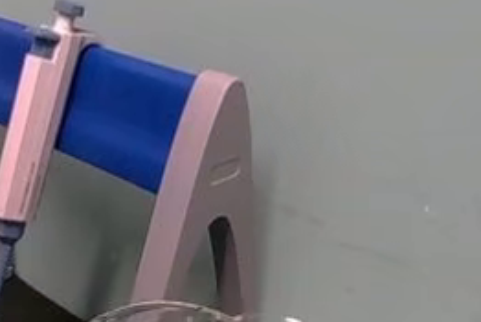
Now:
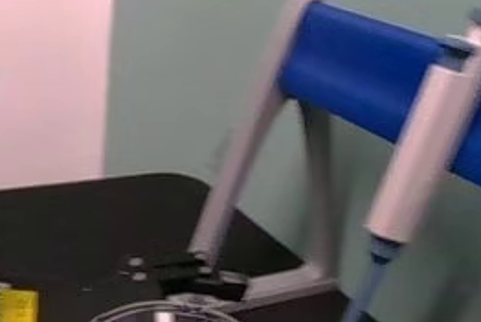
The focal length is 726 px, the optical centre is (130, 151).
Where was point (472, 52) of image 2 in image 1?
[58, 40]
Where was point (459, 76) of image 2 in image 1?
[49, 62]
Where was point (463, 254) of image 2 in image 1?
[108, 225]
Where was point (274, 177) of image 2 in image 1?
out of view
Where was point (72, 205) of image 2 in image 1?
out of view
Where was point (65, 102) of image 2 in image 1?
out of view
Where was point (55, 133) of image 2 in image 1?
out of view
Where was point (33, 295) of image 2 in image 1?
out of view
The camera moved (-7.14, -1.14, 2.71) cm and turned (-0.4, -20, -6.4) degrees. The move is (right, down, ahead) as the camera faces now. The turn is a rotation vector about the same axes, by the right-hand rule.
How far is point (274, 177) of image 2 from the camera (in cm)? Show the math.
Same point in image 1: out of view, so can't triangulate
Depth ≈ 76.1 cm
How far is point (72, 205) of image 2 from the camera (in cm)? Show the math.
Same point in image 1: out of view, so can't triangulate
Depth ≈ 78.1 cm
